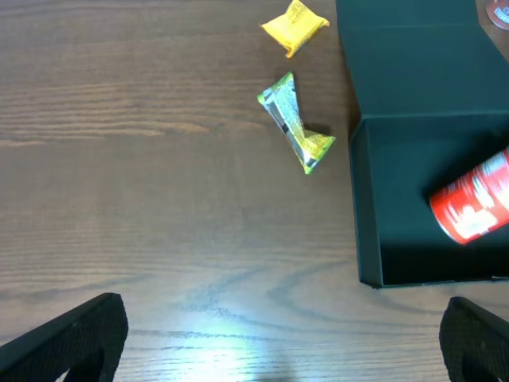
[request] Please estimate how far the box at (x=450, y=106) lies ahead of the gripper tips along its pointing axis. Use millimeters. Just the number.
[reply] 310
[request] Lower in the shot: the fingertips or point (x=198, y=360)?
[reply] Point (x=198, y=360).
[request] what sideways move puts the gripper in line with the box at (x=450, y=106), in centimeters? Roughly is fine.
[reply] right by 19
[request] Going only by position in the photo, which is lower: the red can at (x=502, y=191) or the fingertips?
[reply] The fingertips.
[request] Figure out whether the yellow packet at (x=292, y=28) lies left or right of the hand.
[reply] right
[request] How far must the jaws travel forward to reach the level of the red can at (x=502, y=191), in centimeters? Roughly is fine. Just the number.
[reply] 23
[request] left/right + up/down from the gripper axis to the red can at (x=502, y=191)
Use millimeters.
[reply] right by 219, down by 77
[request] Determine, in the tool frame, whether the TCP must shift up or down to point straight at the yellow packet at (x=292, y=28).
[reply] up
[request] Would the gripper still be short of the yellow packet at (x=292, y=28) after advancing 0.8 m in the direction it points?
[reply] No.
